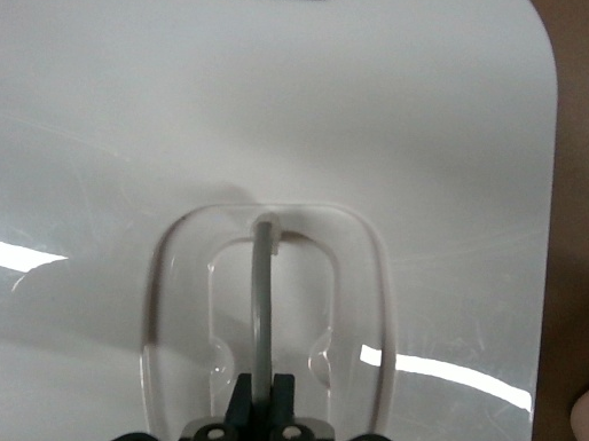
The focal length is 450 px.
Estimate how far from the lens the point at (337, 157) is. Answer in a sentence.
In this image, the depth of the point at (337, 157) is roughly 172 millimetres.
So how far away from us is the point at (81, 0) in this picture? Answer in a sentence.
The point at (81, 0) has a depth from the camera of 160 millimetres.
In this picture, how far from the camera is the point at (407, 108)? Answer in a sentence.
Seen from the camera, the point at (407, 108) lies at a depth of 171 millimetres.
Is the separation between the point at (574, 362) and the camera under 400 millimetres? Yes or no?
no
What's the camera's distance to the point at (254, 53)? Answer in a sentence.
The camera is separated from the point at (254, 53) by 167 millimetres.
